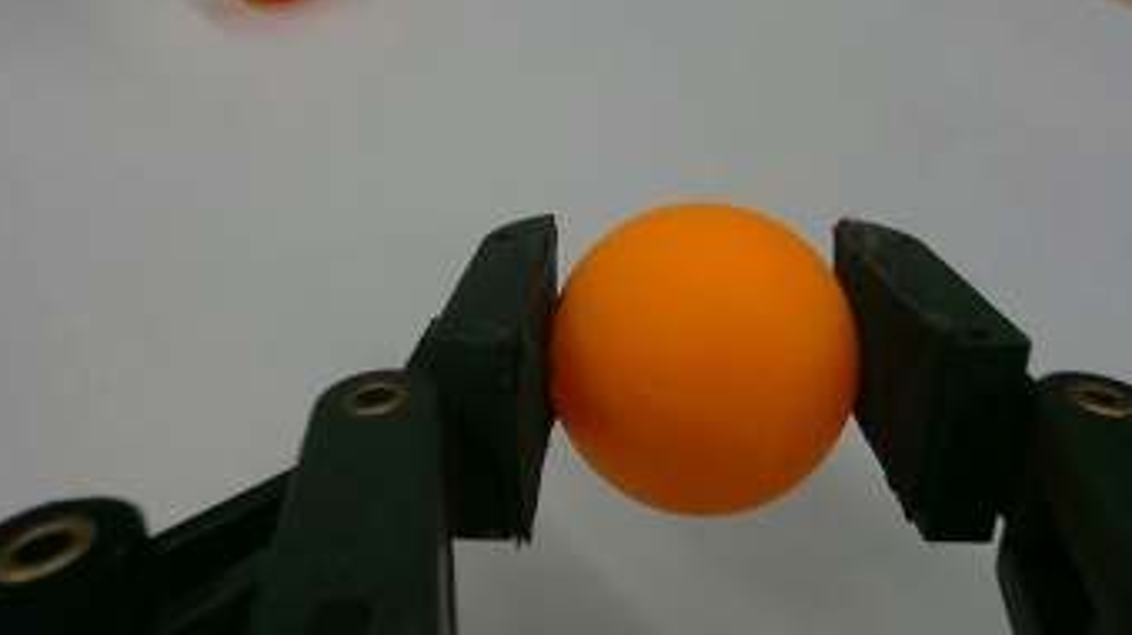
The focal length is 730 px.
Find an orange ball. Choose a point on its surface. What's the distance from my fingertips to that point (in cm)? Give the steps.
Where the fingertips would meet: pixel (694, 275), depth ≈ 11.2 cm
Orange ball: pixel (702, 339), depth ≈ 7.7 cm
Ahead = object depth − fingertip depth = 7.7 − 11.2 = -3.5 cm
Right of the fingertips ≈ -0.2 cm
Down from the fingertips ≈ 0.5 cm
Total distance = √(ahead² + right² + down²) = √((-3.5)² + (-0.2)² + 0.5²) = 3.5 cm
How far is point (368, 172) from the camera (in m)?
0.215
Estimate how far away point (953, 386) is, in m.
0.070
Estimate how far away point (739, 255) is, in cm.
8.2
